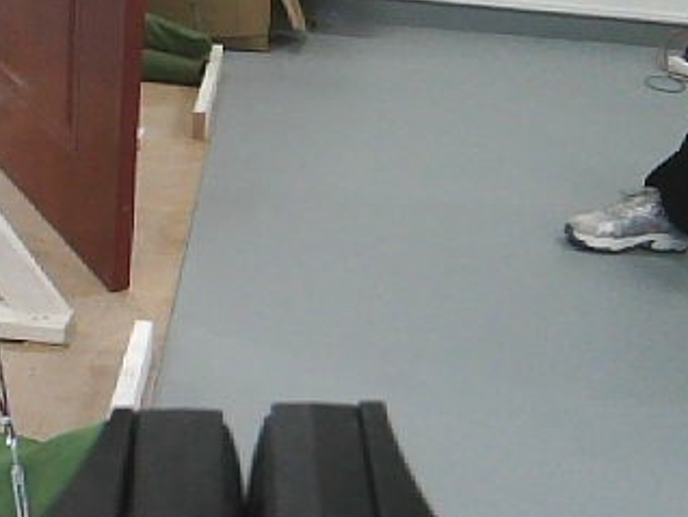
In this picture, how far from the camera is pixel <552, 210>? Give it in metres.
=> 2.61 m from the camera.
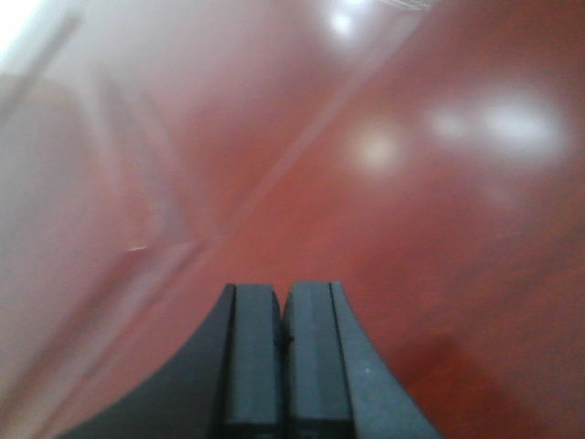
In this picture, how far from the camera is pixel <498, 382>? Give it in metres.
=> 0.13 m from the camera.
